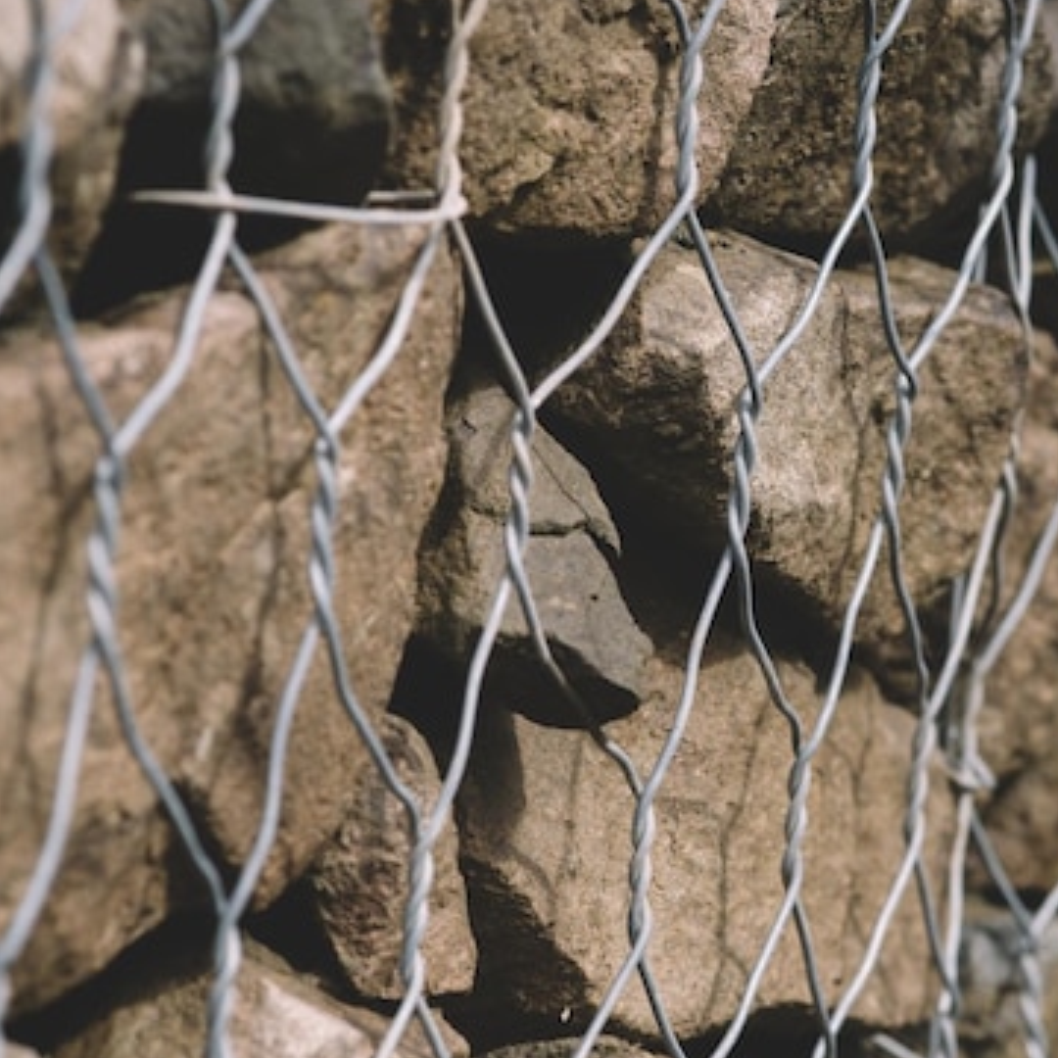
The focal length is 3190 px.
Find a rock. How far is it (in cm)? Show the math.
Position in the image: (695, 859)
Edges: (465, 877), (947, 830)
Size in the image = √((947 − 465)² + (877 − 830)²) = 484 px
True size ≈ 13.5 cm
Depth = focal length × true size ÷ size in the image = 3190 × 13.5 ÷ 484 = 89.0 cm
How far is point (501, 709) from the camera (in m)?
0.85
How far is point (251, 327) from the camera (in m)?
0.76
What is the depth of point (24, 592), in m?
0.72
